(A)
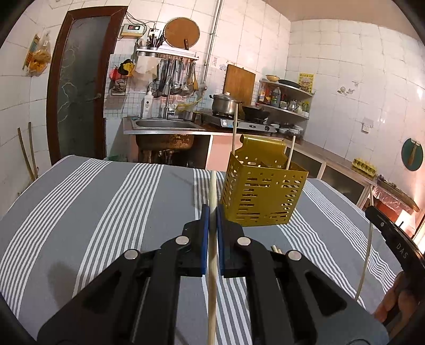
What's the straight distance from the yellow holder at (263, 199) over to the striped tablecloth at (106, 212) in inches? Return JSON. {"estimate_in": 12}
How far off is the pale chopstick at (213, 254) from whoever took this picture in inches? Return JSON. {"estimate_in": 4}
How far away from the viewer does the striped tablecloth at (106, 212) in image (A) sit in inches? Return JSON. {"estimate_in": 10}
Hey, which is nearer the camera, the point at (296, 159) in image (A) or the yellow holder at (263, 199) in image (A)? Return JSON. {"estimate": "yellow holder at (263, 199) in image (A)"}
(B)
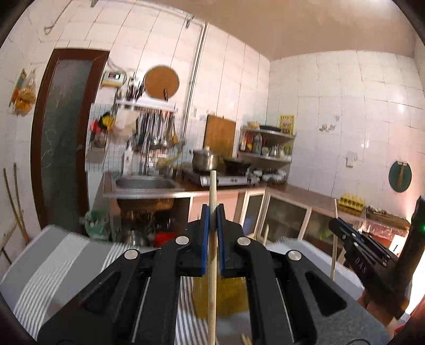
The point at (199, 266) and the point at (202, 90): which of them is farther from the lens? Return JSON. {"estimate": "point at (202, 90)"}
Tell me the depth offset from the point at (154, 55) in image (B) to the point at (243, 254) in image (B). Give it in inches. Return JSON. {"estimate_in": -47}
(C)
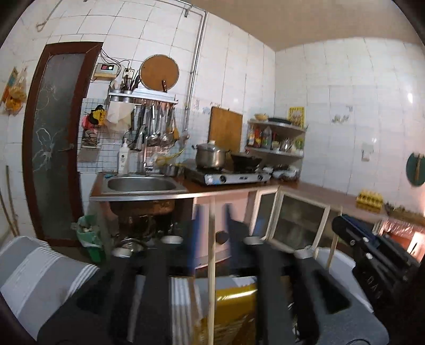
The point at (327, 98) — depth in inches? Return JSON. {"estimate_in": 58}
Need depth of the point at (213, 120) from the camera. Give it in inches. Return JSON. {"estimate_in": 63}
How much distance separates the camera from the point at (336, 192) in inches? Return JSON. {"estimate_in": 54}
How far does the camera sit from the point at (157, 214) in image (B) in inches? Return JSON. {"estimate_in": 54}
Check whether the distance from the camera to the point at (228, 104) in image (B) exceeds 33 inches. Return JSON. {"estimate": true}
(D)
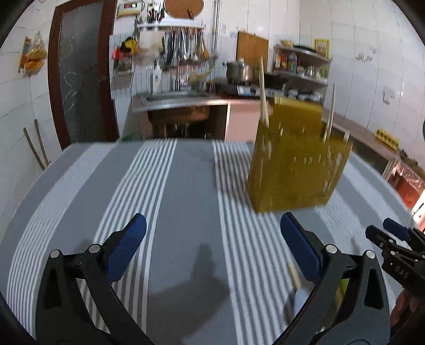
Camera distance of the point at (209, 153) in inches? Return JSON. {"estimate_in": 15}
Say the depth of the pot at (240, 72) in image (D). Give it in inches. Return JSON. {"estimate_in": 44}
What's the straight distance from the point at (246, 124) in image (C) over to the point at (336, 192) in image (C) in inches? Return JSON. {"estimate_in": 52}
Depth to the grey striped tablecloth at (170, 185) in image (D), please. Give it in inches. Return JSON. {"estimate_in": 11}
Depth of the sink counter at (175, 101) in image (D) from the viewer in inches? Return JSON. {"estimate_in": 37}
